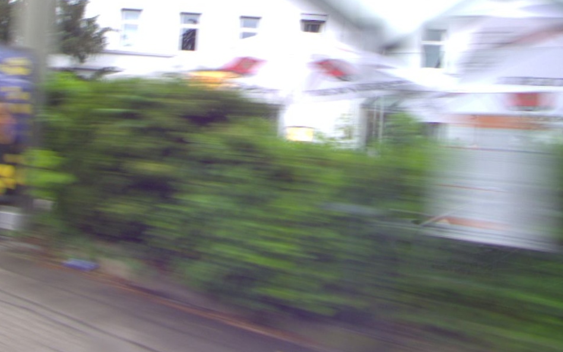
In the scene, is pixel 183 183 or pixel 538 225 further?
pixel 183 183

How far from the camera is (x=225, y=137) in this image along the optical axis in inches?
195

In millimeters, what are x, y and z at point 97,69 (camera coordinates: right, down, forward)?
(-9627, -5344, 29682)

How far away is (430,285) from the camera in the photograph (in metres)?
4.49

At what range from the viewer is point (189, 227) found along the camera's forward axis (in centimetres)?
523

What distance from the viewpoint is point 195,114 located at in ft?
17.4

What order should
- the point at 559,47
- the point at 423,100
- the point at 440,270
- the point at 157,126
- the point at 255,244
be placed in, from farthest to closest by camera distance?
the point at 423,100 → the point at 559,47 → the point at 157,126 → the point at 255,244 → the point at 440,270

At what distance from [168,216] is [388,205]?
200cm

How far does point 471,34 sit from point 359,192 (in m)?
1.73

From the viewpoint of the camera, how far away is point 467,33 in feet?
17.0

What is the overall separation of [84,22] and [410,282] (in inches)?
1144

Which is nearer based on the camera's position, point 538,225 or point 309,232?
point 538,225

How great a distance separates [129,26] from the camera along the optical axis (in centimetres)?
3028

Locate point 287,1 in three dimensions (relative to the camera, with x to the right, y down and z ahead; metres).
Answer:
(0.02, -0.83, 2.90)

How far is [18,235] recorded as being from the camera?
692 centimetres

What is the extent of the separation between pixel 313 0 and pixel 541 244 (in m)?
2.28

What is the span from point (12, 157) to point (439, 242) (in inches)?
193

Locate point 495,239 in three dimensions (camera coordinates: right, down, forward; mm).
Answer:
(1386, 399, 4008)

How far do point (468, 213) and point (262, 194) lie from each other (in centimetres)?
165

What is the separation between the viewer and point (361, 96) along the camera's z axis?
10.2 metres

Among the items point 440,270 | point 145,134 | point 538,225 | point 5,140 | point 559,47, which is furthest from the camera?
point 559,47

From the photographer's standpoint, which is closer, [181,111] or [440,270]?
[440,270]

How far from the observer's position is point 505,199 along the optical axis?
157 inches
